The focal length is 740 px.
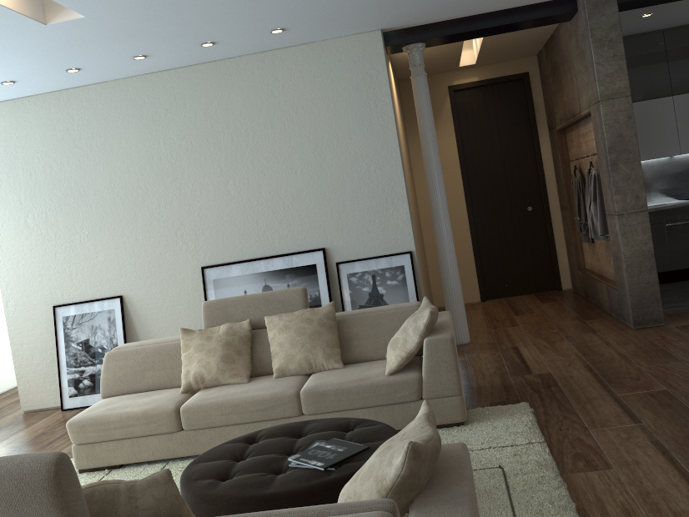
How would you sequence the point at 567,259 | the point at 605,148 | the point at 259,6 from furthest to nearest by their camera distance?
the point at 567,259 → the point at 605,148 → the point at 259,6

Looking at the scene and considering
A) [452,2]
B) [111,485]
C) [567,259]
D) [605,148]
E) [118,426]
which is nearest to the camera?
[111,485]

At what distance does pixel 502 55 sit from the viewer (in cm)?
885

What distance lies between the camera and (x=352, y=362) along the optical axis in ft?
16.8

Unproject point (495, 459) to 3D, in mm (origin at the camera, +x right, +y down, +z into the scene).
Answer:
(794, 1050, 3901)

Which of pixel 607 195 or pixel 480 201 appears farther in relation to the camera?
pixel 480 201

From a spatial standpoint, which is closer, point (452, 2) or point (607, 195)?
point (452, 2)

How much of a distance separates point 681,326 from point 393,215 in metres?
2.66

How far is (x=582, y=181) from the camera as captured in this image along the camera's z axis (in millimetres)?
8002

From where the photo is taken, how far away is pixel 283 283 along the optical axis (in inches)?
268

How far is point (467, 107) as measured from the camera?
946 centimetres

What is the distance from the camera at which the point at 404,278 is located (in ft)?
21.9

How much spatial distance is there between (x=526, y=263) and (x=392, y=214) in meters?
3.47

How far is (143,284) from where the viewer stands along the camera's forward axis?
7.03 meters

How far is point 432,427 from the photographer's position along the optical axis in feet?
7.55

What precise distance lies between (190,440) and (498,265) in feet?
18.9

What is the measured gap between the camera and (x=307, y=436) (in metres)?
3.69

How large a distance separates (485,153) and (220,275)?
13.8 ft

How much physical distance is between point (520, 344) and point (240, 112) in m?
3.30

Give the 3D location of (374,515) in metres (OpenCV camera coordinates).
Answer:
(0.07, 0.62, 1.79)

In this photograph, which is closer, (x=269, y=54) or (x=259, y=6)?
(x=259, y=6)

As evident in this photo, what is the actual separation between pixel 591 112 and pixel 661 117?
2661 millimetres

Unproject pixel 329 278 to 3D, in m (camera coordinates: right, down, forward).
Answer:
(-0.13, 0.19, 6.81)
